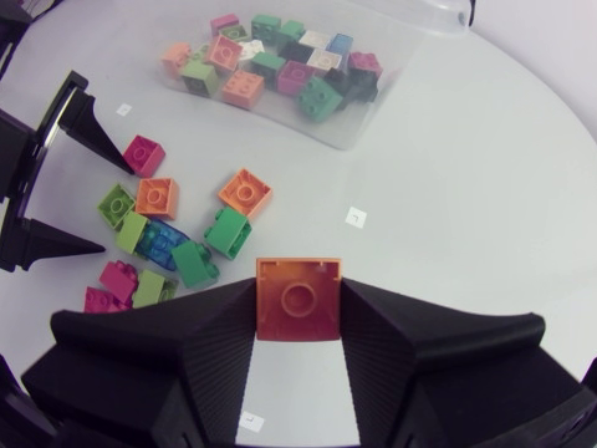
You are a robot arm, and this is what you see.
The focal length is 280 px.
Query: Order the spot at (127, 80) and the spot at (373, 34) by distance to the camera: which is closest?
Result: The spot at (373, 34).
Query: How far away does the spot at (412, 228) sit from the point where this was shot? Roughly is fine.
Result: About 240 mm.
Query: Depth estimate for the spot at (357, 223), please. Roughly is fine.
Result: About 239 mm.
